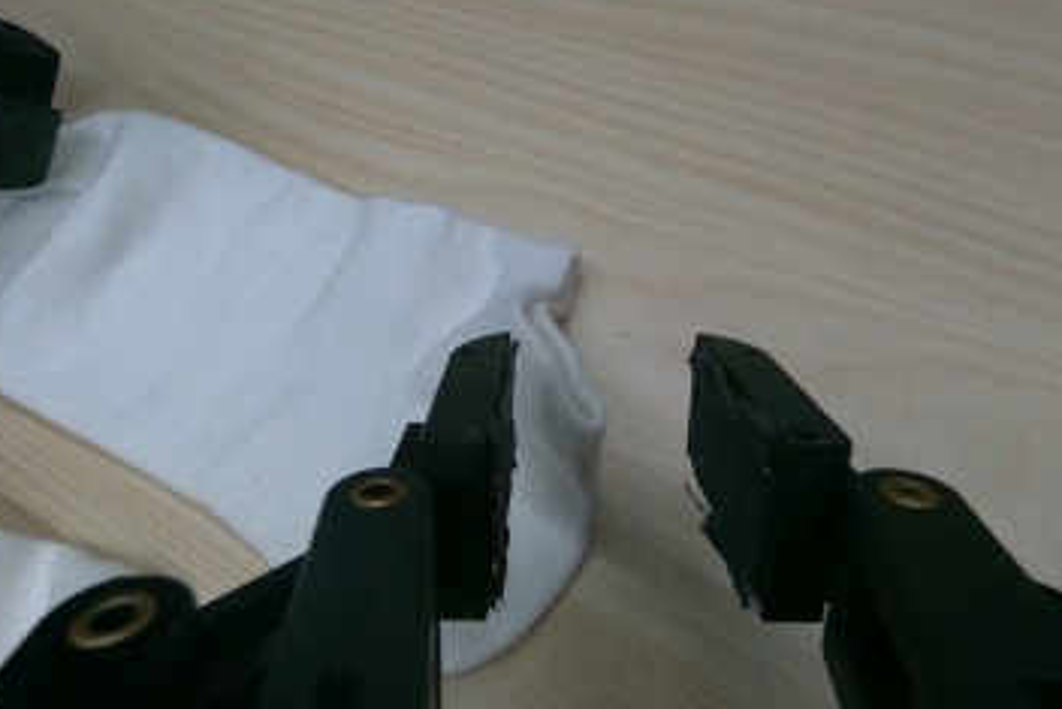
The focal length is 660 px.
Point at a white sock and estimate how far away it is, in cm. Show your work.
Position in the image: (215, 309)
Edge pixels: (197, 500), (377, 200)
Size in pixels = sqrt((377 - 197)^2 + (500 - 200)^2) = 350 px
Actual size: about 8.2 cm
Depth = focal length * actual size / size in pixels = 660 * 8.2 / 350 = 15.5 cm
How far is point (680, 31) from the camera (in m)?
0.191
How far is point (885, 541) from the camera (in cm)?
6.0
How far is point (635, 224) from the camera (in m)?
0.159
